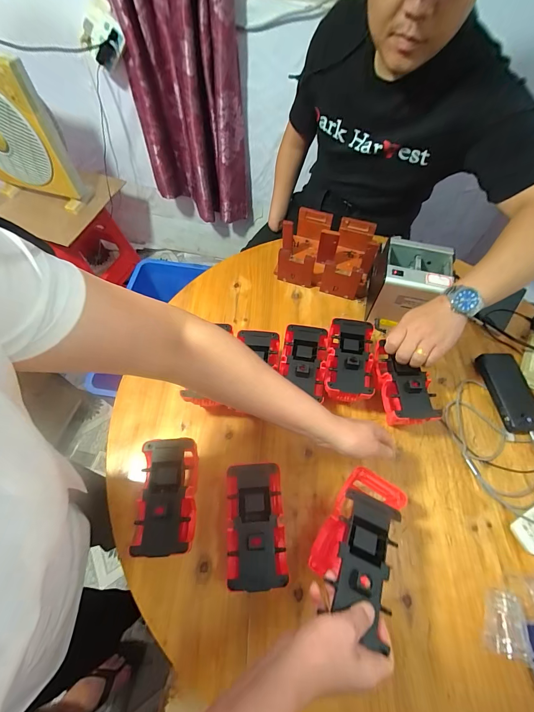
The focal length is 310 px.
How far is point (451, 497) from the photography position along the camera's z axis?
52.3 cm

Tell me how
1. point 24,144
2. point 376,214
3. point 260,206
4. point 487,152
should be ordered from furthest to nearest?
point 260,206
point 24,144
point 376,214
point 487,152

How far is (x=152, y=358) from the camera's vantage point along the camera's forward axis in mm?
307

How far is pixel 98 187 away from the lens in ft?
4.19

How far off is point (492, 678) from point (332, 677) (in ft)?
1.08

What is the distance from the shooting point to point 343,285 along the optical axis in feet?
2.30

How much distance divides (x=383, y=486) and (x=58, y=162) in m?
1.38

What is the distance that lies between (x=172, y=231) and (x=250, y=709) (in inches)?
71.78

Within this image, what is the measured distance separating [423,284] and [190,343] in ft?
1.47

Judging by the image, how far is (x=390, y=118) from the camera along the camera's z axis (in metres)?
0.64

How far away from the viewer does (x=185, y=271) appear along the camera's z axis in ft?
4.36

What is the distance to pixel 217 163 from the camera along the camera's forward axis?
123.7cm

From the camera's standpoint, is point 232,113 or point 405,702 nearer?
point 405,702

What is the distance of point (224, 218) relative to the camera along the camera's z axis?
4.644 ft

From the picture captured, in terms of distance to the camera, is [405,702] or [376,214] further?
[376,214]

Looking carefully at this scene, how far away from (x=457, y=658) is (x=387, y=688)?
0.346ft

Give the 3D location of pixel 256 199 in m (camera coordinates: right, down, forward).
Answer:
(-0.049, -0.745, 1.492)

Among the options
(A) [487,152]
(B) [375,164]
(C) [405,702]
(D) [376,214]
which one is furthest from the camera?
(D) [376,214]

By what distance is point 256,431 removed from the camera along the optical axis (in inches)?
22.34

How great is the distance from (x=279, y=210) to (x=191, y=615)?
3.680 ft

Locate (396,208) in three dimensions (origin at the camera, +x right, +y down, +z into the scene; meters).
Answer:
(0.339, -0.386, 0.822)

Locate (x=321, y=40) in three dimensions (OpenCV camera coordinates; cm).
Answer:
(11.8, -68.6, 68.0)

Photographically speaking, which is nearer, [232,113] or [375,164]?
[375,164]
